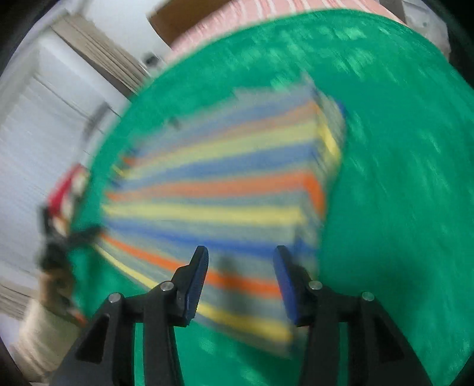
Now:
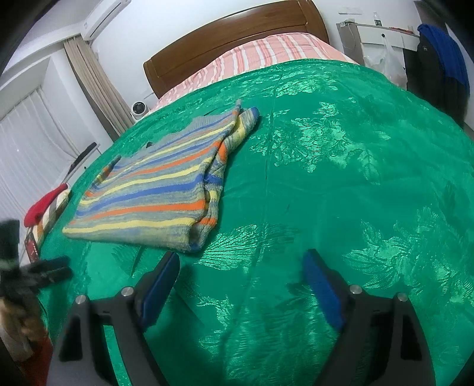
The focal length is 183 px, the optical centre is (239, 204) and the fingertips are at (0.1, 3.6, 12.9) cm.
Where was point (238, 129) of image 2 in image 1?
[327, 143]
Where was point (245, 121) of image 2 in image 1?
[333, 126]
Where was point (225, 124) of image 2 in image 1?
[300, 120]
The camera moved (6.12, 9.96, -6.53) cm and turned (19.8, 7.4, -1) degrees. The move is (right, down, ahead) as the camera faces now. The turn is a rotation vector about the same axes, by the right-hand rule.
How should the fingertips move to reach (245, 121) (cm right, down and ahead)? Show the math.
Same point in image 1: (333, 126)
Lens distortion: large, but it mostly cancels out here
Without the rotation = (333, 126) rotated by (-19.8, -7.4, 1) degrees = (300, 197)
Parallax in y = 197 - 121 = 76 px
Pixels from centre = 197 - 204 = -7 px
Depth = (focal length * move down - pixels from centre * move ahead) / parallax = (183 * 9.96 - (-7) * (-6.53)) / 76 = (1822.68 - 45.71) / 76 = 1776.97 / 76 = 23.4 cm
Right of the camera: about 0.9 cm
Down from the camera: about -11.4 cm
Offset = (right, down, depth) - fingertips = (0.9, -11.4, 23.4) - (0.1, 3.6, 12.9) = (0.8, -15.0, 10.5) cm
Would the fingertips close on that exact spot? no
